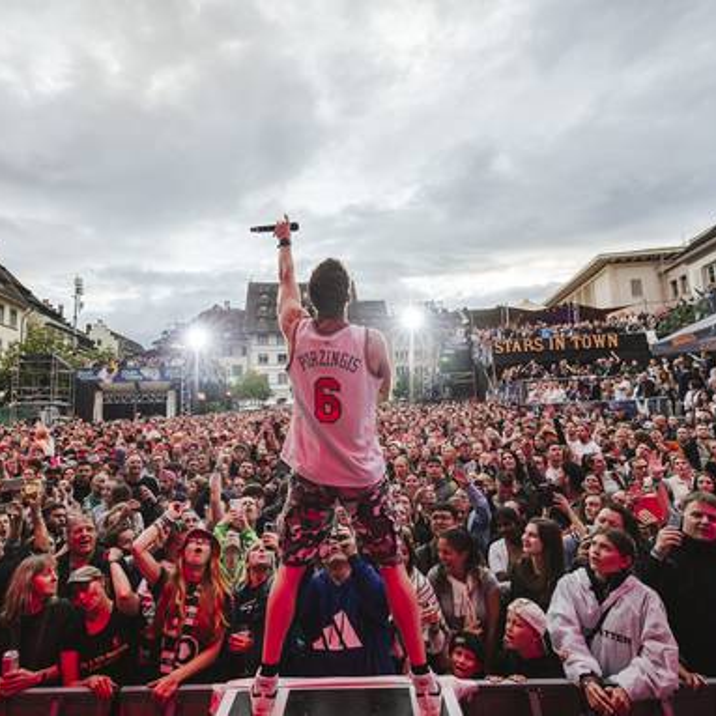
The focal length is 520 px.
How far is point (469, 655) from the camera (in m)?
4.023
